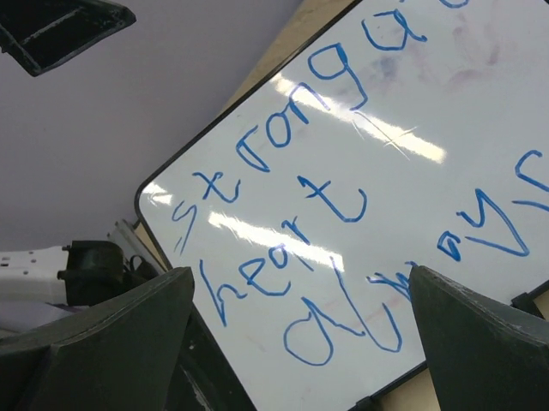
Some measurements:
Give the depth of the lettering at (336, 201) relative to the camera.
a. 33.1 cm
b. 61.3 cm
a
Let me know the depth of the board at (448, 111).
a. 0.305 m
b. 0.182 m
a
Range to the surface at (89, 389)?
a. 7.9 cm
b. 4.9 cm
a
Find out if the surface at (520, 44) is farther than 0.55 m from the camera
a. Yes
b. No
b
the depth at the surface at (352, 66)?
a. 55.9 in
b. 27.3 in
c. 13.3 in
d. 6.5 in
c
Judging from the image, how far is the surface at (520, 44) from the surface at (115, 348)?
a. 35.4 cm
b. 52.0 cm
a
